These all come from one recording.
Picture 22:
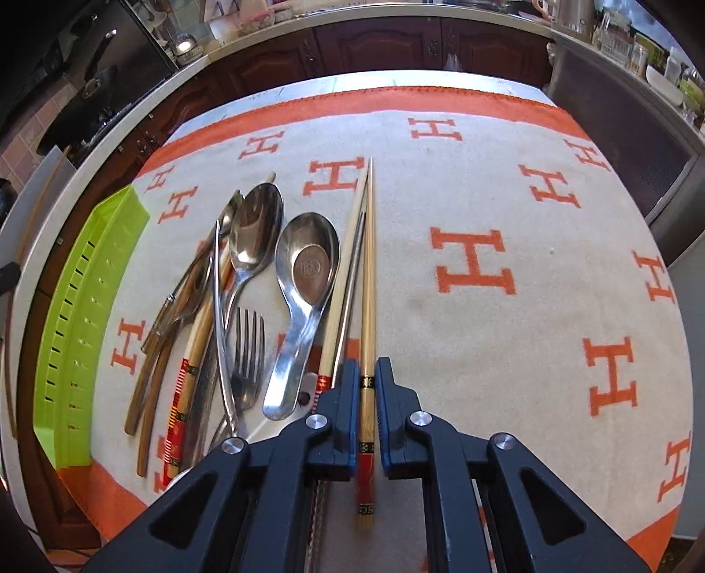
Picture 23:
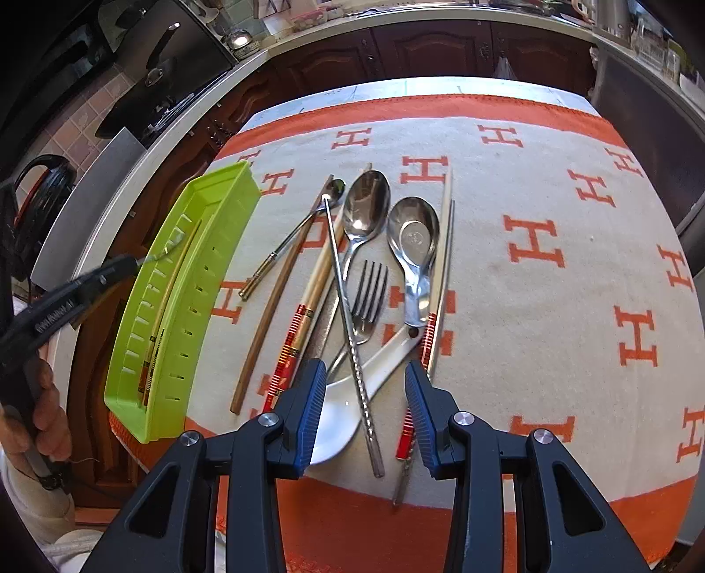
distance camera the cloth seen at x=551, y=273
about 16.2 centimeters

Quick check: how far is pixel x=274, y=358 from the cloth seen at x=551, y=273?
about 21.7 centimeters

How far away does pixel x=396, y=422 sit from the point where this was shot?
about 15.4 centimeters

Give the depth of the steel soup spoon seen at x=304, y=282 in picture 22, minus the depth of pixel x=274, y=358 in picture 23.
-4.6 centimeters

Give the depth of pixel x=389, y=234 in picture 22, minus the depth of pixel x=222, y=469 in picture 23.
9.9 centimeters

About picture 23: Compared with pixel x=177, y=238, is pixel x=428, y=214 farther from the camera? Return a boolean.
false

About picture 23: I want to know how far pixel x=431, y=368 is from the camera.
about 15.7 centimeters

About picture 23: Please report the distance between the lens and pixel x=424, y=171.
about 23.2 centimeters

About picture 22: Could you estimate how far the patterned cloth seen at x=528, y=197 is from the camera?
about 16.3 centimeters

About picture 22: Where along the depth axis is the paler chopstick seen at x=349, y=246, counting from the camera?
about 15.8 centimeters

